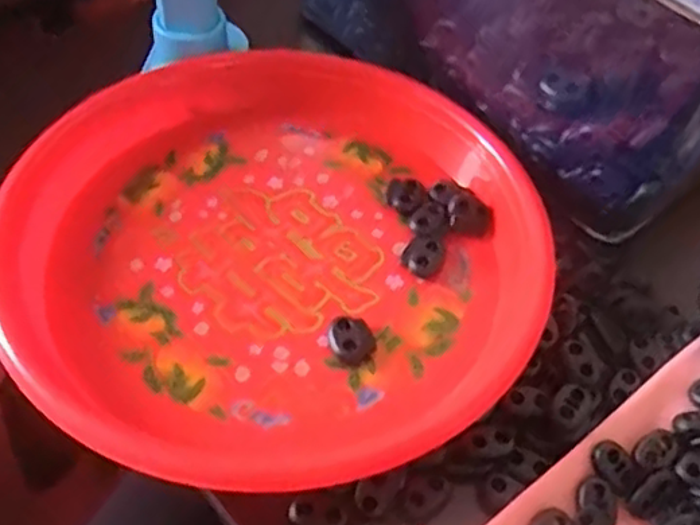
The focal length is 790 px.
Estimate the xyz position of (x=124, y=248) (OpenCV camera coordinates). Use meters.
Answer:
(-0.104, -0.006, 0.363)

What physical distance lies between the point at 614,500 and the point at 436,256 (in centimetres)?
12.6

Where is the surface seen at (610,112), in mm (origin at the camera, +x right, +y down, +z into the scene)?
(117, -67, 358)

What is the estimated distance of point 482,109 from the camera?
1.310 ft

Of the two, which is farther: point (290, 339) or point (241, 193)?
point (241, 193)

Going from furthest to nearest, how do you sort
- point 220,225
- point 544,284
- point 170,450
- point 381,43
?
point 381,43 > point 220,225 > point 544,284 > point 170,450

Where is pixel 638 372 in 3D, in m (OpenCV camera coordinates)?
(0.124, 0.047, 0.341)

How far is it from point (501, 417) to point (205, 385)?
0.393ft

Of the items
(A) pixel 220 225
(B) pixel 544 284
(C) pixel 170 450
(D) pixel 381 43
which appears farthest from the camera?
(D) pixel 381 43

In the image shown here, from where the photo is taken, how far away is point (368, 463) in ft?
0.926

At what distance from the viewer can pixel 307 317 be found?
13.44 inches

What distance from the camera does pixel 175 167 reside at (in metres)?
0.389

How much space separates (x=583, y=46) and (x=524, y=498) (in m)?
0.201

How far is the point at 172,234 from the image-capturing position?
1.206ft

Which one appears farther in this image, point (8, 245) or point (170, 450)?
point (8, 245)

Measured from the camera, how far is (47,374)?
30.5 centimetres

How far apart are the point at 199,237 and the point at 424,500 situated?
0.510 feet

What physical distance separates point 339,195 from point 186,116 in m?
0.095

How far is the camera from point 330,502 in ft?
0.976

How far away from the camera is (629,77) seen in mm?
363

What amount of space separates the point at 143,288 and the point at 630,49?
0.246 m

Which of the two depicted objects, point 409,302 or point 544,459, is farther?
point 409,302

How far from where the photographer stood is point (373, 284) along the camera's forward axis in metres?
0.353
